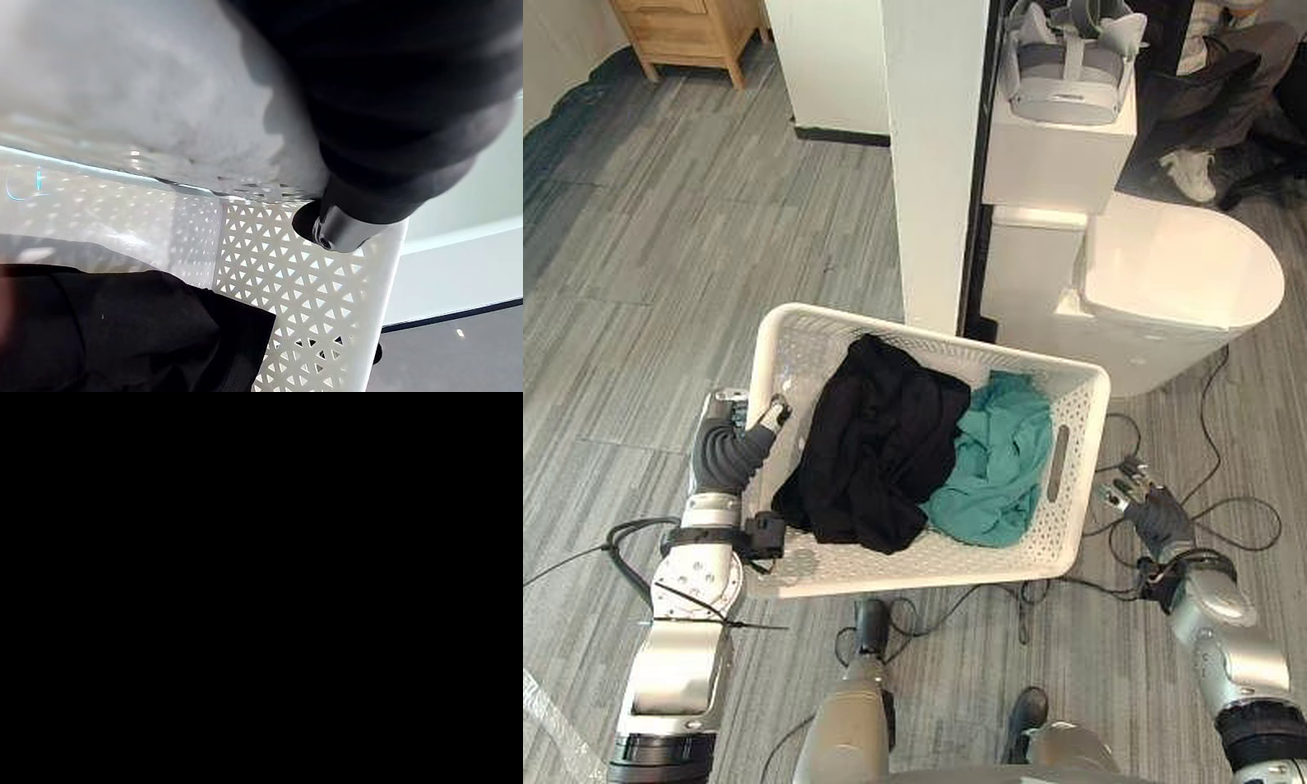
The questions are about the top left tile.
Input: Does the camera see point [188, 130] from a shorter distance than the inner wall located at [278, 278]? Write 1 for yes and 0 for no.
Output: 1
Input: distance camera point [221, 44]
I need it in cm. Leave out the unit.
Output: 4.7
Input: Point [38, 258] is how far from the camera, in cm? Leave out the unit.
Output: 15.5
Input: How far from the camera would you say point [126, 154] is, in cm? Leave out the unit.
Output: 6.6
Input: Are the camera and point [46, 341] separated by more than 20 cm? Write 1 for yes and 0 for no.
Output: 0
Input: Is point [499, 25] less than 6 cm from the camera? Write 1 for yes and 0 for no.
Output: 1
